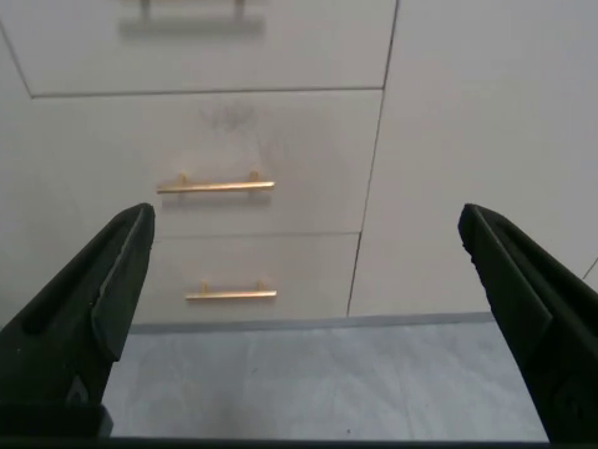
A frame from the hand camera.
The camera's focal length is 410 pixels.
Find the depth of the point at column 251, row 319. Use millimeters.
About 776 mm.

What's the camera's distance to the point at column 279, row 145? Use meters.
I'd say 0.511 m.

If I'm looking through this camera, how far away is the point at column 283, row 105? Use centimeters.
47.5 cm, roughly.

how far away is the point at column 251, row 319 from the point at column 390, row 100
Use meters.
About 0.483 m apart.

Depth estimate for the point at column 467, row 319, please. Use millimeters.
The depth is 817 mm.

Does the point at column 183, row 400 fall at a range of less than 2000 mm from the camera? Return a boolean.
true

